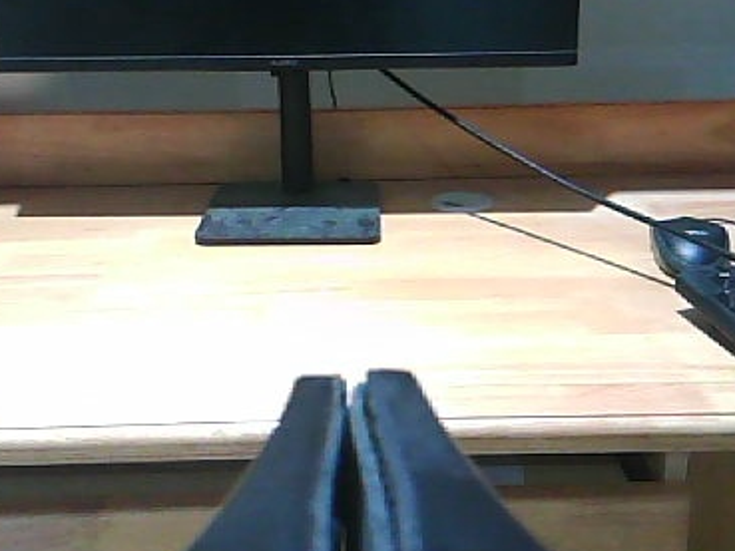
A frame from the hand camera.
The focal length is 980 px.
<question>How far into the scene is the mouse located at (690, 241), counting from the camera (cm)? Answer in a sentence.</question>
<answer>From the lens, the mouse located at (690, 241) is about 82.7 cm away.</answer>
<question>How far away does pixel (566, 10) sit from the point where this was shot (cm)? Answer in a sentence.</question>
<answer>In camera coordinates, pixel (566, 10) has a depth of 88.4 cm.</answer>
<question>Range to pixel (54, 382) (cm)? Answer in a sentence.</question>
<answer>Pixel (54, 382) lies at roughly 66.3 cm from the camera.</answer>
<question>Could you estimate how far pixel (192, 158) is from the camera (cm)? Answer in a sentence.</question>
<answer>The camera sees pixel (192, 158) at a depth of 108.0 cm.</answer>
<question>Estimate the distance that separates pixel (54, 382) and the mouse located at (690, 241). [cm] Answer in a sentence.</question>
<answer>The distance separating pixel (54, 382) and the mouse located at (690, 241) is roughly 51.1 cm.</answer>
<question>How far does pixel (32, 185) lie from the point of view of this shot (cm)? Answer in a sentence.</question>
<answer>The distance between the camera and pixel (32, 185) comes out to 108.3 cm.</answer>
